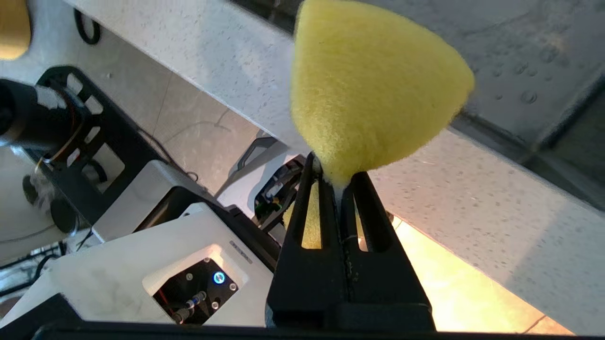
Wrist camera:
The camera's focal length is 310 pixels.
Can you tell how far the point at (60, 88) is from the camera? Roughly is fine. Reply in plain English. The depth at the point at (60, 88) is 454 mm.
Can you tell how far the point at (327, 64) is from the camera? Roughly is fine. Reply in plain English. The depth at the point at (327, 64) is 89 mm.
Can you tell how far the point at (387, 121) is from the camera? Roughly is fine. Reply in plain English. The depth at the point at (387, 121) is 92 mm.
